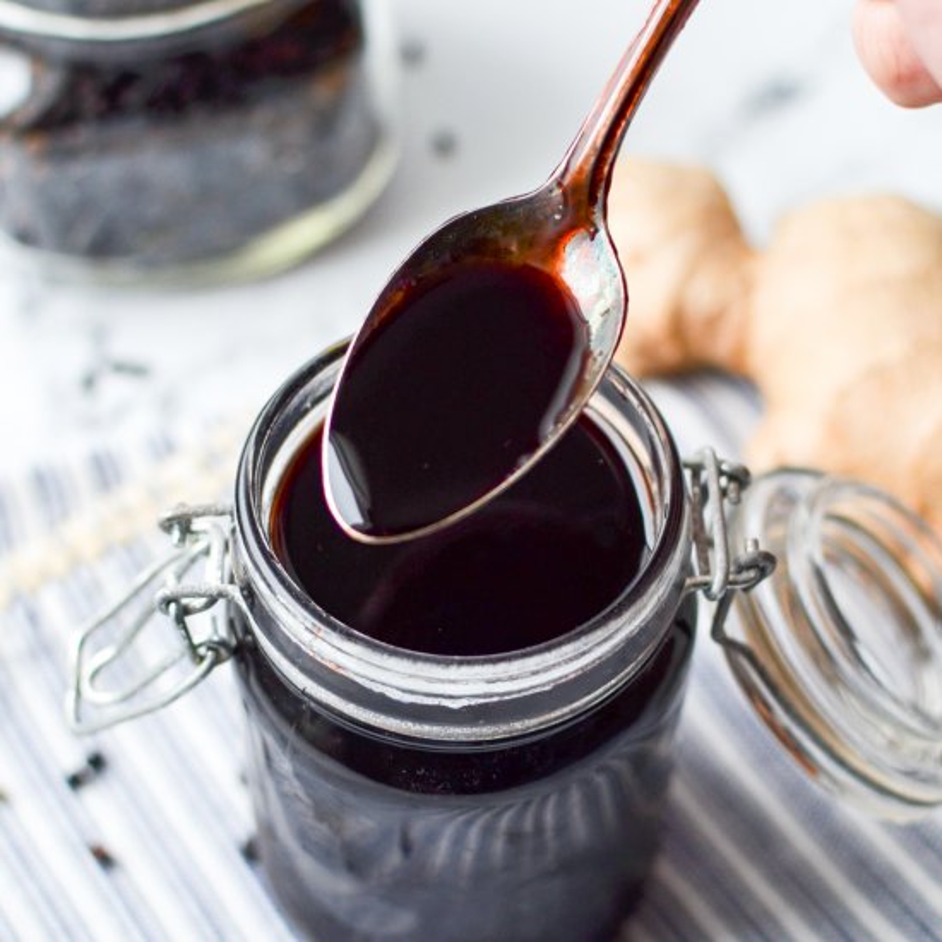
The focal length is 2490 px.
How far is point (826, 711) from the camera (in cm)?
37.7
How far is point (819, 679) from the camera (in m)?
0.377
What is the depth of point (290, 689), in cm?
35.0
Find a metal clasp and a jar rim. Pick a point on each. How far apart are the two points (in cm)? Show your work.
Metal clasp: at (158, 605), depth ≈ 34.9 cm
Jar rim: at (437, 675), depth ≈ 32.4 cm
Gap across the image ≈ 4.0 cm
Depth gap = 34.9 - 32.4 = 2.5 cm
Distance = √(gap across the image² + depth gap²) = √(4.0² + 2.5²) = 4.7 cm
